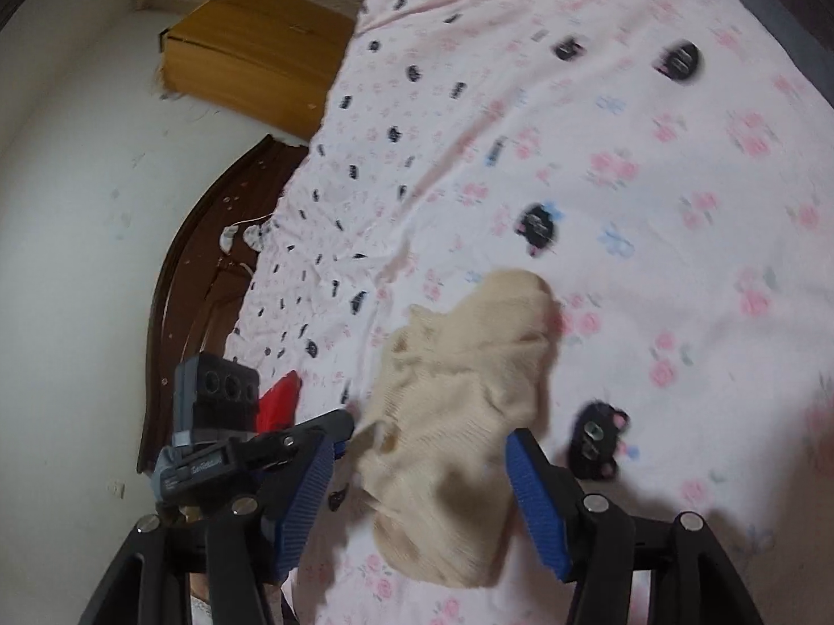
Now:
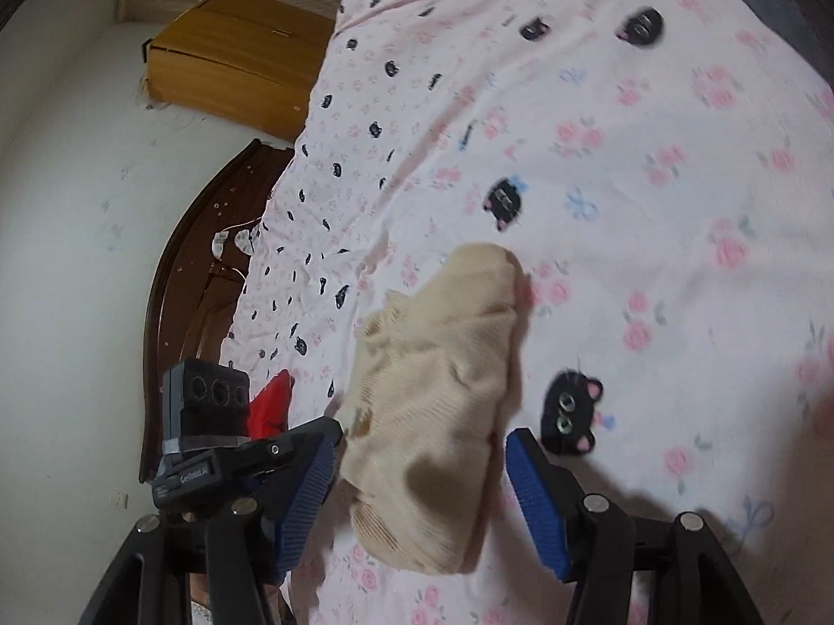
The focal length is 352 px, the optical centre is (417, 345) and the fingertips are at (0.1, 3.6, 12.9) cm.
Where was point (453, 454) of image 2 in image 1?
[485, 476]
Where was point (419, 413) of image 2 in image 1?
[451, 434]
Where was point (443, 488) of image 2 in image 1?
[475, 509]
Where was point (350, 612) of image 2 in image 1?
[363, 619]
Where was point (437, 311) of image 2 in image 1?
[471, 335]
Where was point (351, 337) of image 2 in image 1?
[368, 345]
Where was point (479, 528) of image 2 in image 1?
[503, 545]
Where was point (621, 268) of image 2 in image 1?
[652, 306]
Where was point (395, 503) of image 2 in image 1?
[423, 520]
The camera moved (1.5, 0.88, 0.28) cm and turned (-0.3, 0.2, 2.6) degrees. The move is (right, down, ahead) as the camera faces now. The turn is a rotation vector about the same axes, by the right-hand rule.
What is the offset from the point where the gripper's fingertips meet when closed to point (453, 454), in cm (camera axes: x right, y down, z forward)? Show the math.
In image 1: (485, 476)
Lens distortion: too large to triangulate
Estimated depth ≈ 13.2 cm
Right of the camera = (x - centre x) * depth / focal length = (453 - 417) * 13.2 / 352 = 1.3 cm
Down from the camera = (y - centre y) * depth / focal length = (454 - 345) * 13.2 / 352 = 4.1 cm
Offset = (right, down, depth) - fingertips = (1.3, 4.1, 13.2) - (0.1, 3.6, 12.9) = (1.2, 0.5, 0.3) cm
Between the fingers? yes
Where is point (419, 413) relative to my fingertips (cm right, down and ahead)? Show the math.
In image 1: (451, 434)
Lens distortion: small
Without the rotation = (451, 434) rotated by (0.3, -0.2, -2.6) degrees = (454, 430)
Disparity in x = 454 - 419 = 35 px
Pixels from centre = 454 - 417 = 37 px
Depth = (focal length * move right - pixels from centre * move ahead) / disparity = (352 * 1.5 - 37 * 0.28) / 35 = (528 - 10.36) / 35 = 517.64 / 35 = 14.8 cm
Right of the camera = (x - centre x) * depth / focal length = (419 - 417) * 14.8 / 352 = 0.1 cm
Down from the camera = (y - centre y) * depth / focal length = (413 - 345) * 14.8 / 352 = 2.9 cm
Offset = (right, down, depth) - fingertips = (0.1, 2.9, 14.8) - (0.1, 3.6, 12.9) = (0.0, -0.7, 1.9) cm
Between the fingers? no
